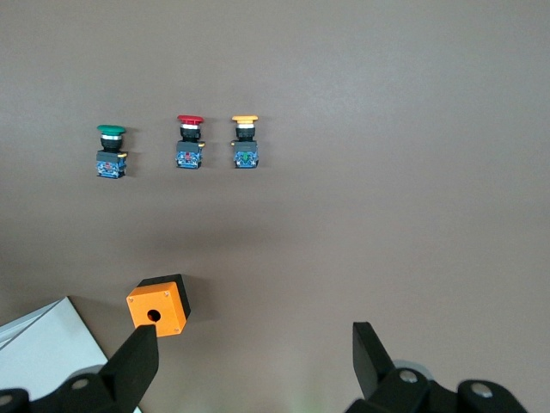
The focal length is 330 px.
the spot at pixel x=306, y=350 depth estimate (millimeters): 610
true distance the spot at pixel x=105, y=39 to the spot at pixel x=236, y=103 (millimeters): 214
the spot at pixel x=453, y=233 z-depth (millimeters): 552
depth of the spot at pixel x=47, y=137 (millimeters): 525
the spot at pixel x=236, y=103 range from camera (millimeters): 509
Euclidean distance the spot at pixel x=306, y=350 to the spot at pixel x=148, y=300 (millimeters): 296
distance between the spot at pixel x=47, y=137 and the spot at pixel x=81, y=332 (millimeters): 339
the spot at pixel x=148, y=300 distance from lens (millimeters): 523
